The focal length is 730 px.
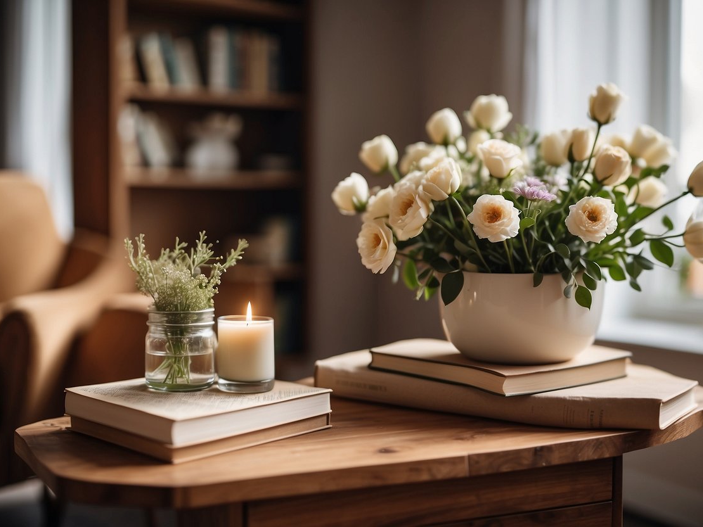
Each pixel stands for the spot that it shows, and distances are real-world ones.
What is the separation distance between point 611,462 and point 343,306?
6.82 ft

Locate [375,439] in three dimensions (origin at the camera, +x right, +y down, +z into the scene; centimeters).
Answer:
(3, 21, 88)

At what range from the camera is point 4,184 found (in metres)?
2.27

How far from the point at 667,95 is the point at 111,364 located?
1714 millimetres

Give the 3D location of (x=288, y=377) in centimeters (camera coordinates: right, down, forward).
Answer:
(-26, 46, 296)

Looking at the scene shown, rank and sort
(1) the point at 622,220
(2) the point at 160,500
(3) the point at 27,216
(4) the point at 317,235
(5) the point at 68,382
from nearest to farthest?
(2) the point at 160,500 → (1) the point at 622,220 → (5) the point at 68,382 → (3) the point at 27,216 → (4) the point at 317,235

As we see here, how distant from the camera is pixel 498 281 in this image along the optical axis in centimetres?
99

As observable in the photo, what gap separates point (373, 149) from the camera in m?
1.17

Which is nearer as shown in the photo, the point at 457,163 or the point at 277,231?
the point at 457,163

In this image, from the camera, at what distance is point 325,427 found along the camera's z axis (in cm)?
92

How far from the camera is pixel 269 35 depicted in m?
2.95

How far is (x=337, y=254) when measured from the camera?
116 inches

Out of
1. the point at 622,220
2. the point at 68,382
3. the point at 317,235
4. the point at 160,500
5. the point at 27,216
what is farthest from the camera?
the point at 317,235

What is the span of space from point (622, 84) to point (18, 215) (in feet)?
6.11

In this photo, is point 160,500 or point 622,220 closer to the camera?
point 160,500

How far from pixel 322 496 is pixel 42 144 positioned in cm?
328

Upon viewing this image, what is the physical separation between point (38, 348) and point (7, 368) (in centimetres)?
8

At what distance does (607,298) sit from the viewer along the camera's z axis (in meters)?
2.20

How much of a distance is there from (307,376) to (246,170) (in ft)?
2.96

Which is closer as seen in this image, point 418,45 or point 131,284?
point 131,284

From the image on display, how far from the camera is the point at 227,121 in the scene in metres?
2.84

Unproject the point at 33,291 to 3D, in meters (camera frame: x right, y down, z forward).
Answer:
(-0.97, 0.09, 2.25)

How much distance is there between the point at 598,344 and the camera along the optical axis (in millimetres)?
1982
